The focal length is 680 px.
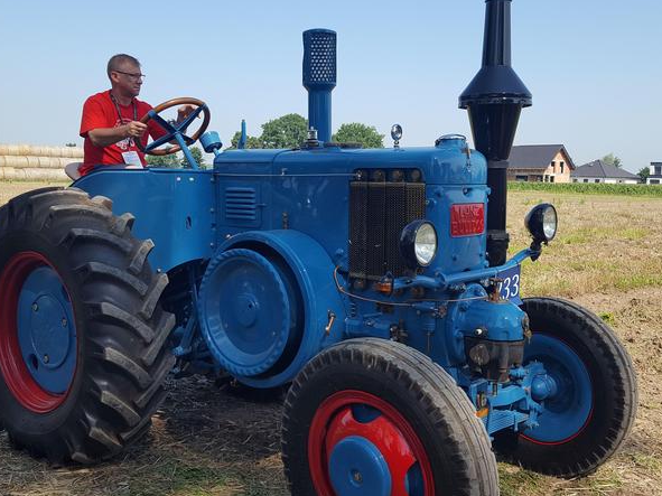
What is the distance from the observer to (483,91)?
12.1 ft

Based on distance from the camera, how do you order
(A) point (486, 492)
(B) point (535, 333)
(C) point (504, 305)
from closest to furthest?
(A) point (486, 492)
(C) point (504, 305)
(B) point (535, 333)

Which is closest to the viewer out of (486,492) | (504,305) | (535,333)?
(486,492)

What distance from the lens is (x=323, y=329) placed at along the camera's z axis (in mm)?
3470

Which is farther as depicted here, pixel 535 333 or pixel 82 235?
pixel 535 333

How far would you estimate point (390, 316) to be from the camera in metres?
3.46

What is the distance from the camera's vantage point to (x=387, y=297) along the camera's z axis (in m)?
3.44

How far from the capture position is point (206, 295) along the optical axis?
3802 millimetres

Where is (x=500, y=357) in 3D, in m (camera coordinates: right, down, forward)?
(0.78, 0.51, 3.14)

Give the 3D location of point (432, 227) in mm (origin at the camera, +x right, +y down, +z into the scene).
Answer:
(467, -93, 3113)

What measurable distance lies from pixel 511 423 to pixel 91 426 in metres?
2.07

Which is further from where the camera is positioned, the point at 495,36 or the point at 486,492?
the point at 495,36

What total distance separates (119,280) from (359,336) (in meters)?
1.24

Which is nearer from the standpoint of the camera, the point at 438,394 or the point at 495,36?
the point at 438,394

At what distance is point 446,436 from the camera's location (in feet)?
8.36

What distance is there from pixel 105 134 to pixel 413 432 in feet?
8.85

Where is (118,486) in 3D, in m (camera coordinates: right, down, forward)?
(-1.06, 1.19, 3.38)

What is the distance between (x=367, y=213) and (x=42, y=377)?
2.10 m

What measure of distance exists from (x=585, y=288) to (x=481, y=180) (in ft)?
18.2

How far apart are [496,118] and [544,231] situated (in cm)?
68

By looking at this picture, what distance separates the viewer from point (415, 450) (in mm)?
2677

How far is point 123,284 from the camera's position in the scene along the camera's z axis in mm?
3346

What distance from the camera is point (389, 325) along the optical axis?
3.44 metres
